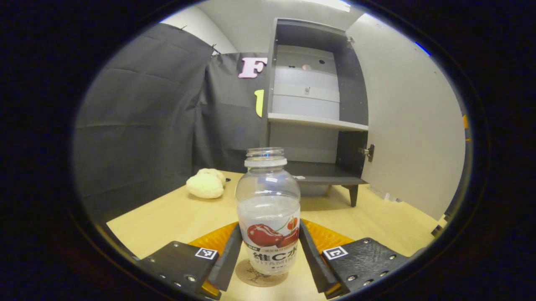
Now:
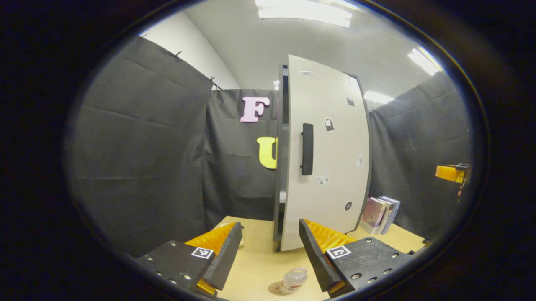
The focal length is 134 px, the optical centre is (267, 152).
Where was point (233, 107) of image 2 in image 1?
[232, 66]
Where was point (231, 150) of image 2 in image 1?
[227, 100]
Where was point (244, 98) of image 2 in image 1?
[244, 59]
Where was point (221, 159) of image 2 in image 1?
[215, 111]
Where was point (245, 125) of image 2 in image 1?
[243, 80]
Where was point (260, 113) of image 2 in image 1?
[259, 70]
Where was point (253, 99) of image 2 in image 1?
[253, 59]
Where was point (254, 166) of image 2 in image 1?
[250, 116]
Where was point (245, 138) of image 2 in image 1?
[242, 91]
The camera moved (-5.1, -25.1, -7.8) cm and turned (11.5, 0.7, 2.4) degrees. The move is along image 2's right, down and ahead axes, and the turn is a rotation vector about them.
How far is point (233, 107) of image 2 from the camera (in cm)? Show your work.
Same point in image 1: (232, 66)
Lens distortion: too large to triangulate
Estimated depth ~ 143.2 cm
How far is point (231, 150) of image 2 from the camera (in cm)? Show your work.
Same point in image 1: (227, 100)
Lens distortion: too large to triangulate
Estimated depth ~ 124.3 cm
